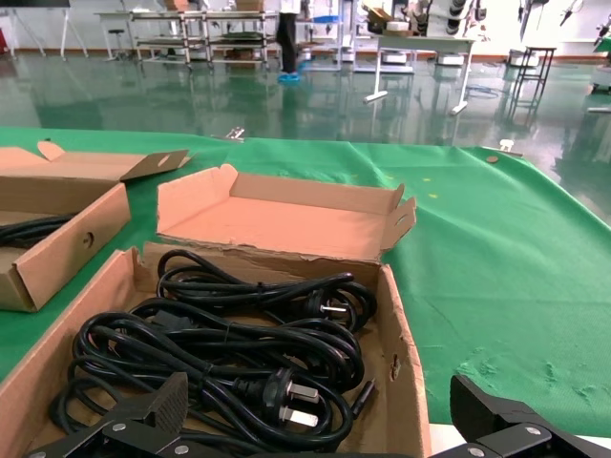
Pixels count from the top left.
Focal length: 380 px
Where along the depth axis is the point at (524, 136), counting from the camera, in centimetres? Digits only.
282.2
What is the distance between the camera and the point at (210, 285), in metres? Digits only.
0.320
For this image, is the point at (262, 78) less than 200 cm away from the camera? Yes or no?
No.
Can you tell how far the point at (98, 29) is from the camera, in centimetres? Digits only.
511.5
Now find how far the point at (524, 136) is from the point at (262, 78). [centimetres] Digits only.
291.7
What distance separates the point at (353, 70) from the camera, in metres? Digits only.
4.361
